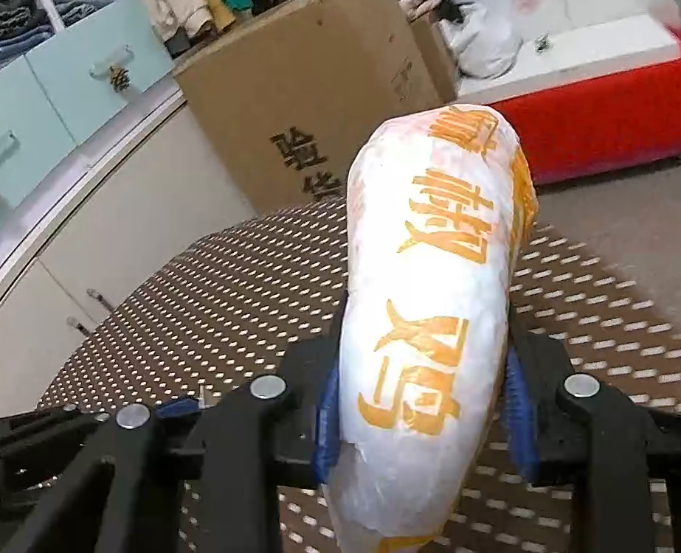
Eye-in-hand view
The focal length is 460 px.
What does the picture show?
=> A black gripper is holding a white wrapped item printed with orange Chinese characters in a cluttered room.
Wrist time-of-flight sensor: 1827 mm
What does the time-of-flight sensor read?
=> The time-of-flight sensor reads 1827 mm.
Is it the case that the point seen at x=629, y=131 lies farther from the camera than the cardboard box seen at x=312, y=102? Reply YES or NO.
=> YES.
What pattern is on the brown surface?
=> Rows of small light dashes
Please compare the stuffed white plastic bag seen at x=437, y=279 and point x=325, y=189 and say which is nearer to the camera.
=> The stuffed white plastic bag seen at x=437, y=279.
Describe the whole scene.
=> A black gripper with blue pads holds a long white package with orange Chinese characters above a brown surface with light dashes. Behind it are a large cardboard box, a white plastic bag and something bright red. On the left are pale cabinets and light teal drawers, with clothes piled near the top.
